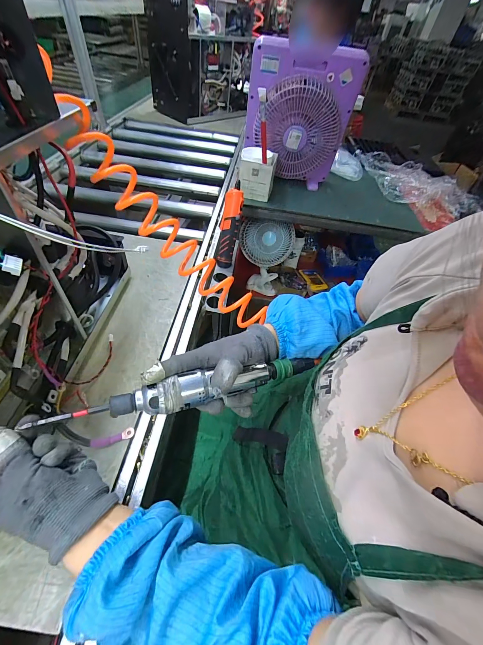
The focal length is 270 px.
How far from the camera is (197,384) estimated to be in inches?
11.90

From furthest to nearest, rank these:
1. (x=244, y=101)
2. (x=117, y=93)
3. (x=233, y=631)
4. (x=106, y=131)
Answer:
(x=117, y=93)
(x=244, y=101)
(x=106, y=131)
(x=233, y=631)

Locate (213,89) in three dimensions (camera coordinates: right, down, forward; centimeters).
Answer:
(-13.8, -115.4, 128.2)

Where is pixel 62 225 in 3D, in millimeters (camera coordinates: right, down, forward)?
(-244, -134, 356)

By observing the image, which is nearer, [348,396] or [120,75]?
[348,396]

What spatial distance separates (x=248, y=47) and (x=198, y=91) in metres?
0.398

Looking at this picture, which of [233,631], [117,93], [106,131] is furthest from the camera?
[117,93]

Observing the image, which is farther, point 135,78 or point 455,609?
point 135,78

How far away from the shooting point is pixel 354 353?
0.271 m

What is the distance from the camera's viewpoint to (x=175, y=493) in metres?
0.511

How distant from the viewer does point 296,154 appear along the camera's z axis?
33.67 inches

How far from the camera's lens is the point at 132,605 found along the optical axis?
0.196 metres

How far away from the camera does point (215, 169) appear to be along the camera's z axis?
103.9 cm

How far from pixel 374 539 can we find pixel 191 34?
1637 millimetres

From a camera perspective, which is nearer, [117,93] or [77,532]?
[77,532]

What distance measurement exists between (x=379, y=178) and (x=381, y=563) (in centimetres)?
123.6

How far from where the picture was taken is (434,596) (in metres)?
0.143

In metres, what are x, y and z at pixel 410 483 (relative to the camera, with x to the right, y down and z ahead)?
(0.101, 0.096, 0.164)

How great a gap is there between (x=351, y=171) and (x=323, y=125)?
335 mm

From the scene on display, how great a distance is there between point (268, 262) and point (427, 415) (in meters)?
0.924

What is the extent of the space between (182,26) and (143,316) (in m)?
1.232

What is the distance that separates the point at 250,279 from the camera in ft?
3.850

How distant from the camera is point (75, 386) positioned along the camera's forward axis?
428 millimetres
